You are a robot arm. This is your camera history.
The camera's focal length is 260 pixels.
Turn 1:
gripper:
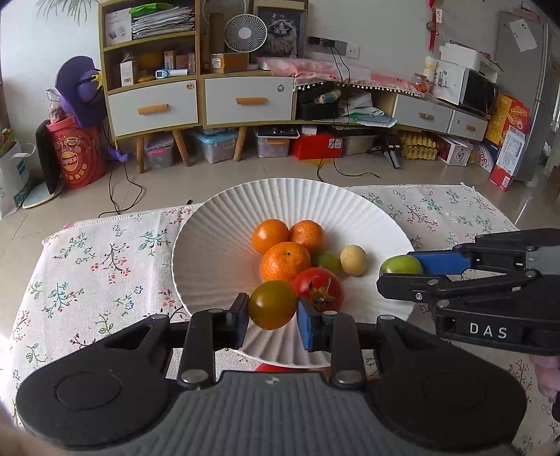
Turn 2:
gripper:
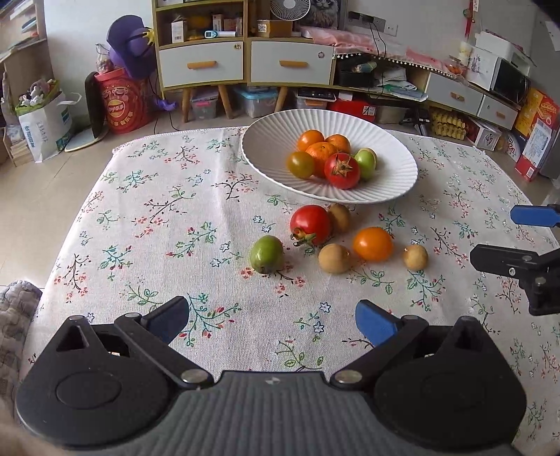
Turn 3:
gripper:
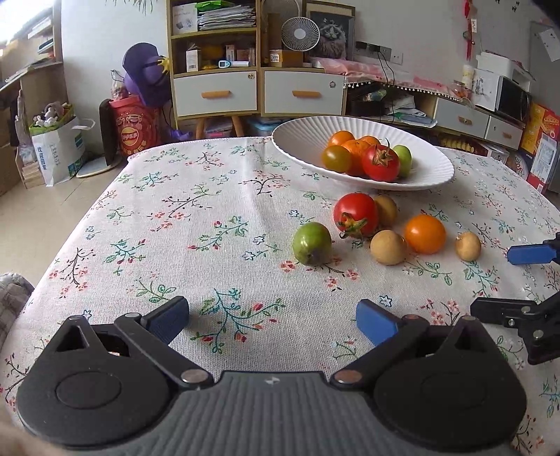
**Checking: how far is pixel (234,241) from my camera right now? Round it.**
approximately 8 inches

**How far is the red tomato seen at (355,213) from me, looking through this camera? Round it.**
approximately 7 inches

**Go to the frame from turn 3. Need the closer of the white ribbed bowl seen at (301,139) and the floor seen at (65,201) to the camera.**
the white ribbed bowl

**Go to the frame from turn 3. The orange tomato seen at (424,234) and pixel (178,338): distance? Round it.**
approximately 7 inches

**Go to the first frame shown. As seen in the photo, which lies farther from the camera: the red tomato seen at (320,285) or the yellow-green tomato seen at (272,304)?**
the red tomato

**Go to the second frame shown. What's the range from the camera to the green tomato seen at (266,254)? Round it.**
approximately 8 inches

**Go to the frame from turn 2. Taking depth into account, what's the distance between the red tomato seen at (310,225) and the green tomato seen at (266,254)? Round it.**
approximately 2 inches

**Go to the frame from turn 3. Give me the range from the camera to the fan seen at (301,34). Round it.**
approximately 36 inches

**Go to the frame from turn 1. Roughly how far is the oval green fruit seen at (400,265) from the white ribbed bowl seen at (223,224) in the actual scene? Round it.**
approximately 6 inches

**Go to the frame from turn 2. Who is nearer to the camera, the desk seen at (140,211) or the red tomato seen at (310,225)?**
the red tomato

